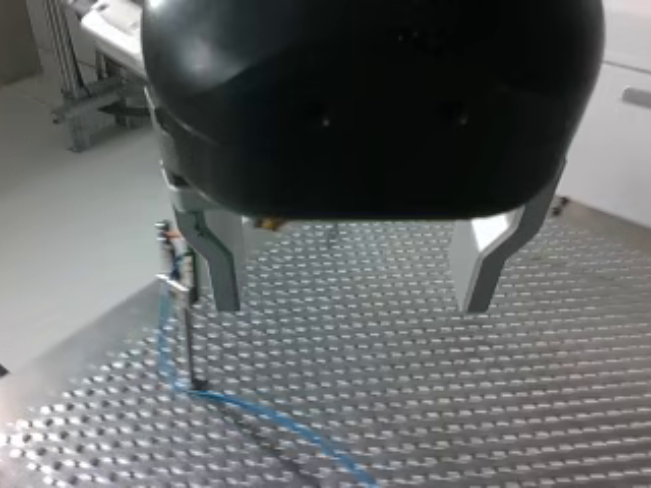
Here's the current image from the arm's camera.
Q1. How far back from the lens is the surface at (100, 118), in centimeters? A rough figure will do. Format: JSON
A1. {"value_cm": 231}

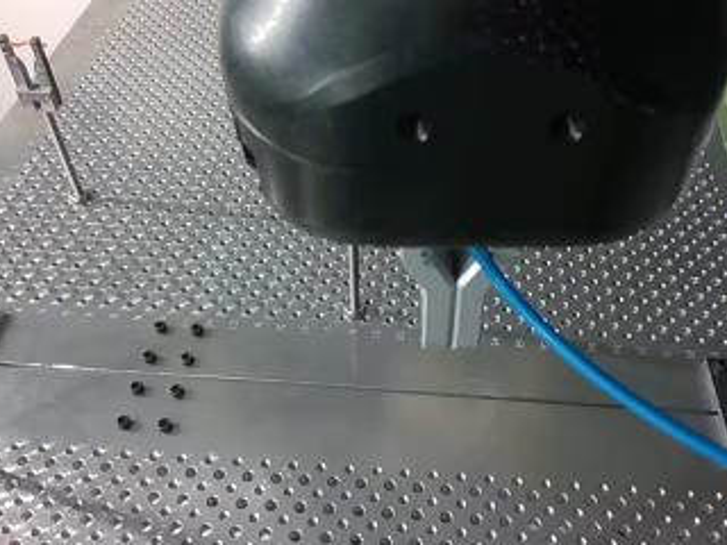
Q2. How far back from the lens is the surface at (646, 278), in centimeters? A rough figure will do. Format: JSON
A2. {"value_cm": 62}

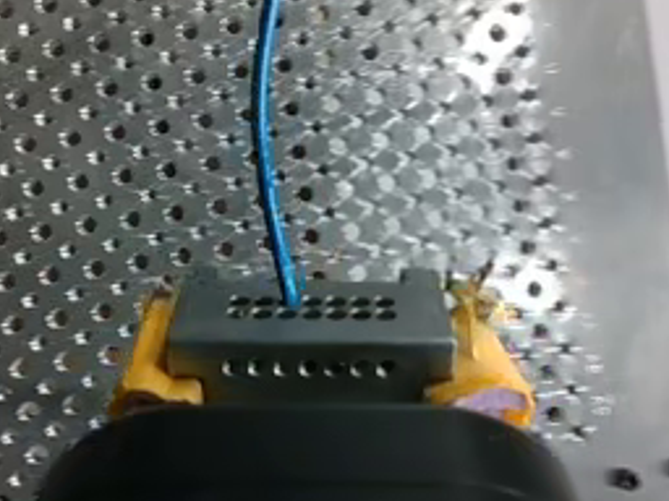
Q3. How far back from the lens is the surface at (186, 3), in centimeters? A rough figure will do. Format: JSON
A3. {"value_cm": 38}

